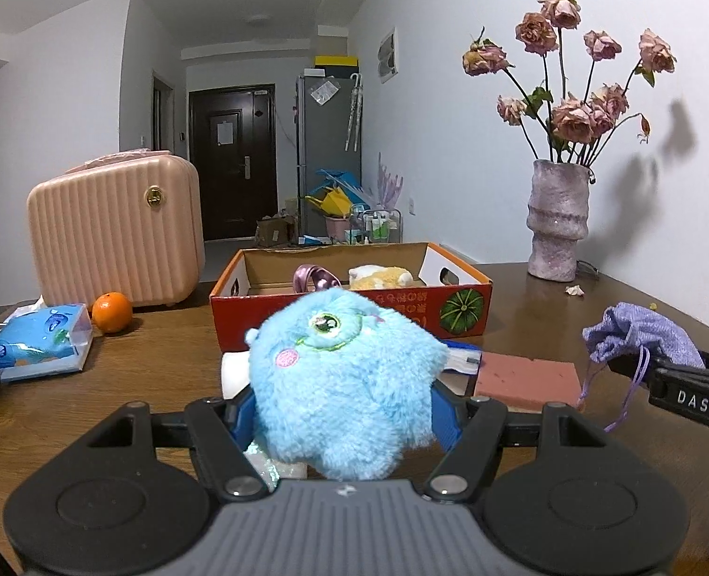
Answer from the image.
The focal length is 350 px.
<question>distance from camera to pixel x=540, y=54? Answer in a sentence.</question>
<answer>In camera coordinates, pixel x=540, y=54 has a depth of 42.7 cm.</answer>
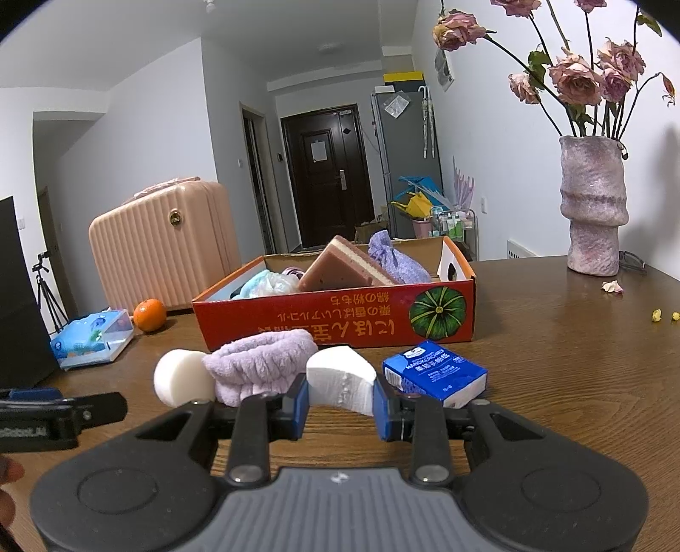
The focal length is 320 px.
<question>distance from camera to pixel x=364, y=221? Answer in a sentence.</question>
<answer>In camera coordinates, pixel x=364, y=221 has a depth of 472.9 cm.</answer>
